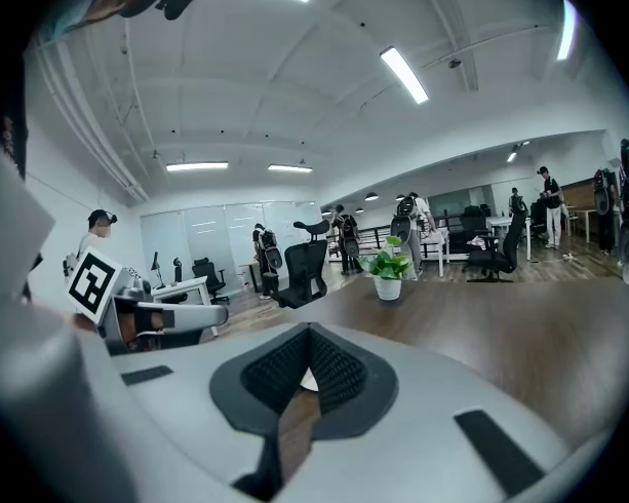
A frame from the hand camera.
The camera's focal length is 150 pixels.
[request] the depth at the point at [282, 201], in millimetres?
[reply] Its depth is about 4785 mm.
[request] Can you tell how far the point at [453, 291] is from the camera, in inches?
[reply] About 17.5 in from the camera.
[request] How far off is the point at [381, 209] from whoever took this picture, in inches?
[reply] Depth: 195.3 in.
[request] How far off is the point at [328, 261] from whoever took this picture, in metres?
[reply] 5.191 m, roughly.
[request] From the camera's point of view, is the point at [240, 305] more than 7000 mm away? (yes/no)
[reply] No.
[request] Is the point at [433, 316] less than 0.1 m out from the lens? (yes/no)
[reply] No.
